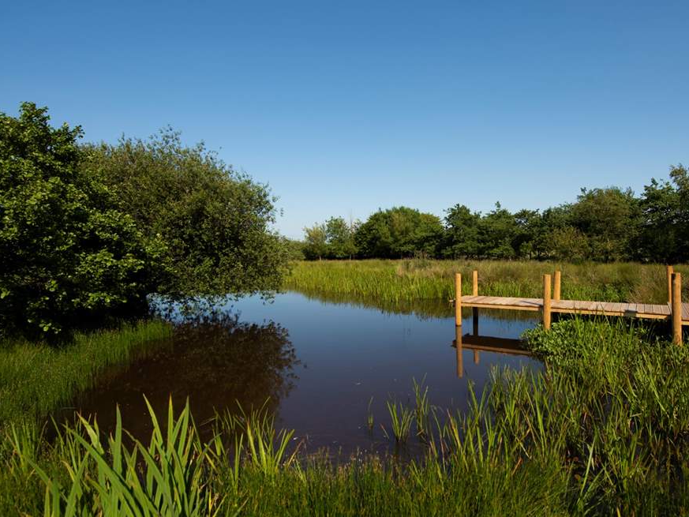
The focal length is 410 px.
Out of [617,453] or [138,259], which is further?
[138,259]

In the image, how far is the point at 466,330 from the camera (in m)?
14.8

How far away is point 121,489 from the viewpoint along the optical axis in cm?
227

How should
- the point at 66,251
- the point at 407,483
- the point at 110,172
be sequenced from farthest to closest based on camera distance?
the point at 110,172 → the point at 66,251 → the point at 407,483

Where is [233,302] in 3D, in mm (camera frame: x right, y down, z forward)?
(-5975, 2433, 22992)

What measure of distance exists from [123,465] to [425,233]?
47.1 m

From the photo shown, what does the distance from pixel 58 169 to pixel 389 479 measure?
9756 millimetres

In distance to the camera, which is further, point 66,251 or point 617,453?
point 66,251

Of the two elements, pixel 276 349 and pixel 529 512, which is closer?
pixel 529 512

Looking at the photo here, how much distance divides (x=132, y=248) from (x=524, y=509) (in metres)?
10.8

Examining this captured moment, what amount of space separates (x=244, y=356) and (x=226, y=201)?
17.2 feet

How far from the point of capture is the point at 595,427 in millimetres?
4634

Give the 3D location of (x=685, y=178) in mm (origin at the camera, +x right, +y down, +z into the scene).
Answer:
(26152, -6098, 28767)

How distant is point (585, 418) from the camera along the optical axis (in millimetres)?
5670

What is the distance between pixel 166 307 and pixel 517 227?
3590 centimetres

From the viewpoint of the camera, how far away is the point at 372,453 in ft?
19.6

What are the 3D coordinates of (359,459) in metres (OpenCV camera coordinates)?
(0.23, 2.80, 5.66)

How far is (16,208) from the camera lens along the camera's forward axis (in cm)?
799

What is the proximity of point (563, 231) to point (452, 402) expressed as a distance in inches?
1126

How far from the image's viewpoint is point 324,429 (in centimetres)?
711

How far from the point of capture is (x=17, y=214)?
8.03 m

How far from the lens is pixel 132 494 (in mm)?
2545

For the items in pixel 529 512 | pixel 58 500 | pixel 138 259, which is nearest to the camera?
pixel 58 500
